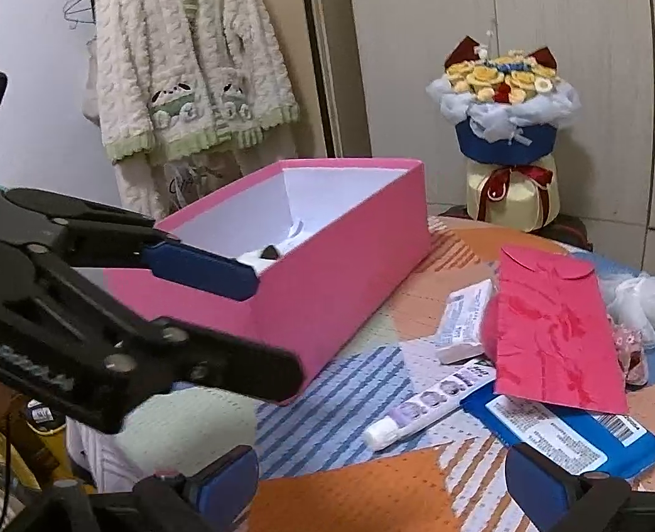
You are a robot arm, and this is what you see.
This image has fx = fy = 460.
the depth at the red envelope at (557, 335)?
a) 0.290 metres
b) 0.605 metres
a) 0.290 metres
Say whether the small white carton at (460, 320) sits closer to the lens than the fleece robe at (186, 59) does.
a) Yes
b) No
a) Yes
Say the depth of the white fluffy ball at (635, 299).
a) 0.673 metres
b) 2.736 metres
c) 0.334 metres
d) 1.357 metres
c) 0.334 metres
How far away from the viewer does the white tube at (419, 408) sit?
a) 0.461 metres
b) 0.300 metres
b) 0.300 metres
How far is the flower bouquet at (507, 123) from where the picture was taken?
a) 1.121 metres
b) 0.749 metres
b) 0.749 metres
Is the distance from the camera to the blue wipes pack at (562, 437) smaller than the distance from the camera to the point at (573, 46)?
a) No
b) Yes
b) Yes
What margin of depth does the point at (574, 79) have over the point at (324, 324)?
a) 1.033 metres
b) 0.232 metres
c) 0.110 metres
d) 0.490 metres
d) 0.490 metres
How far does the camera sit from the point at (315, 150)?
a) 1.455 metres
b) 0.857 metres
a) 1.455 metres
